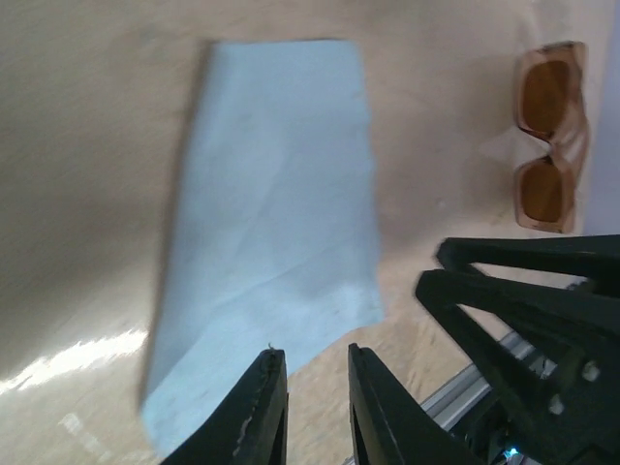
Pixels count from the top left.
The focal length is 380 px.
The estimated depth of the surface at (381, 408) from the camera is 6.2 centimetres.
Along the camera's viewing axis, the surface at (148, 425) is 13.3 centimetres out.
Judging by eye, the surface at (15, 122) is 9.6 centimetres from the camera.
The segment joining the surface at (483, 427) and the surface at (192, 379) has a length of 30.5 centimetres.
Looking through the camera, the surface at (192, 379) is about 14.1 centimetres away.
In this image, the depth of the surface at (483, 427) is roughly 33.7 centimetres.
The range from the camera to the surface at (403, 235) is 22.1 centimetres.
The estimated depth of the surface at (587, 250) from the camera is 14.3 centimetres.
